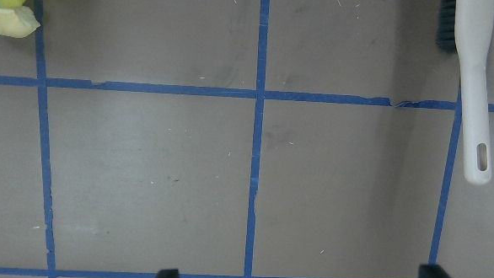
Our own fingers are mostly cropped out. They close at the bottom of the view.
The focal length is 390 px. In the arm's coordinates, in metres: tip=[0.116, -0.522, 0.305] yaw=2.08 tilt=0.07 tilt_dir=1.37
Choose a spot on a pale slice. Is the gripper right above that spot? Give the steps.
Pale slice: at (17, 22)
Going straight down, the gripper lands at: (265, 145)
Error right in the image ≈ -0.251 m
Error up in the image ≈ 0.140 m
Image right, in the arm's axes = (cos(yaw), sin(yaw)) = (cos(2.08), sin(2.08)) = (-0.487, 0.873)
Image up, in the arm's axes = (-sin(yaw), cos(yaw)) = (-0.873, -0.487)
Move = error right × image right + error up × image up = -0.251 × (-0.487, 0.873) + 0.140 × (-0.873, -0.487) = (0.000, -0.287) m
Target = tip + move = (0.116, -0.522) + (0.000, -0.287) = (0.116, -0.809) m
Distance to move = √(0.000² + (-0.287)²) = 0.287 m
Lined up (within 0.02 m)? 0.287 ≥ 0.02, so no
